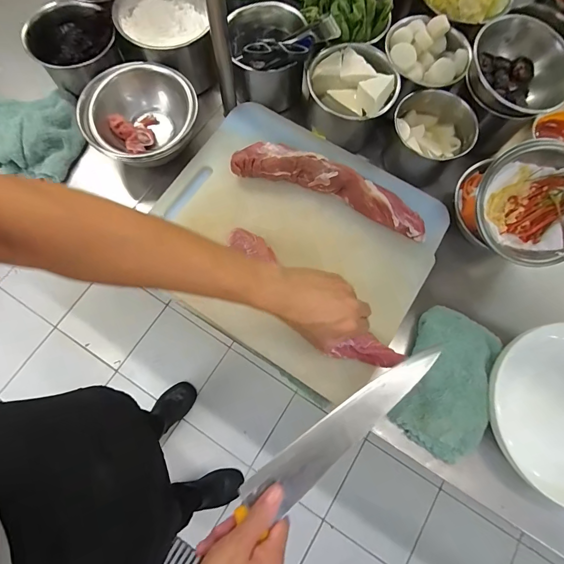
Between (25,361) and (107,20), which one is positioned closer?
(107,20)

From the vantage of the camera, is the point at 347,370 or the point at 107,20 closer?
the point at 347,370

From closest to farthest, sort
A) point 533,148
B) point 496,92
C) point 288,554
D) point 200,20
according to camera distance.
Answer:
1. point 533,148
2. point 496,92
3. point 200,20
4. point 288,554

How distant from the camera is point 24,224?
0.255 meters

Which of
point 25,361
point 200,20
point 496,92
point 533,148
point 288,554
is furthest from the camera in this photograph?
point 25,361

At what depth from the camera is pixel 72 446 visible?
578mm

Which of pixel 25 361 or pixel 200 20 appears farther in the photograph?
pixel 25 361

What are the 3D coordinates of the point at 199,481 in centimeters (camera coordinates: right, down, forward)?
(-29.1, 70.1, 121.1)

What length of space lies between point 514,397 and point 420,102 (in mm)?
460

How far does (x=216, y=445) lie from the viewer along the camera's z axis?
4.085ft

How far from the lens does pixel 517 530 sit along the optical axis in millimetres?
1238

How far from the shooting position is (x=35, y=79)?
0.635 m

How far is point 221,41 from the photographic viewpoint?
0.481 meters

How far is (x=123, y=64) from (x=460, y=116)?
0.519 m

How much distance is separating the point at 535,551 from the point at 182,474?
49.79 inches

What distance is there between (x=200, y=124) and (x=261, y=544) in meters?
0.615

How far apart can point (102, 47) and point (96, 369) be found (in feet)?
3.745

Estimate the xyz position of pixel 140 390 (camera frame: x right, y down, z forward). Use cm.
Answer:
(-53.3, 40.8, 129.9)

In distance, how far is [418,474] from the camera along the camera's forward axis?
122.5cm

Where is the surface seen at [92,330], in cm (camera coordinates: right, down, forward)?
(-75.3, 19.2, 137.0)

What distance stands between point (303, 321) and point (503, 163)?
0.344 m

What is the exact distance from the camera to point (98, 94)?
530mm

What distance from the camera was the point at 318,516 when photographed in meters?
1.216
